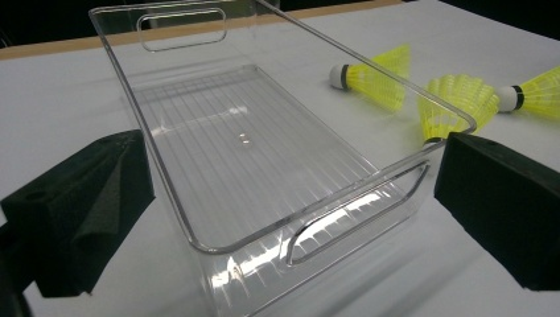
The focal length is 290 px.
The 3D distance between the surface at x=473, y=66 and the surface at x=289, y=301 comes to forty-two centimetres.
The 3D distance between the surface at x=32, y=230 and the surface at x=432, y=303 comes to eighteen centimetres.
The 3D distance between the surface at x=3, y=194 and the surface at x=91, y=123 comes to eight centimetres.
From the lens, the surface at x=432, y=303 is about sixteen centimetres away.
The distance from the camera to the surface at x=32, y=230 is five centimetres.
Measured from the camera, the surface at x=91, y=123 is twenty-five centimetres away.
